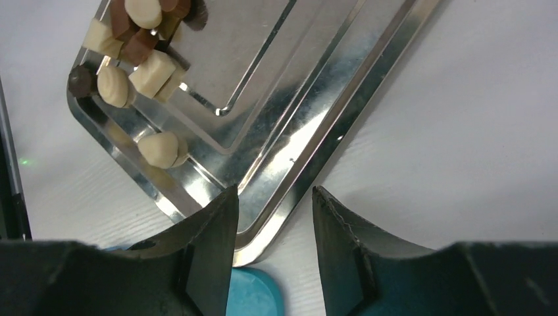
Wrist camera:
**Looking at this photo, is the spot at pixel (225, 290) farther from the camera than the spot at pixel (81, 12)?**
No.

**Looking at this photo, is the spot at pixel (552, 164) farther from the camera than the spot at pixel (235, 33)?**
No.

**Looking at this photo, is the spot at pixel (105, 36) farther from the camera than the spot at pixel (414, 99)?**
Yes.

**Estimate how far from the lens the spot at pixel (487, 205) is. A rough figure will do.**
~15 cm.

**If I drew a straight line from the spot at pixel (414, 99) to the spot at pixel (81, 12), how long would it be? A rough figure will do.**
~33 cm.

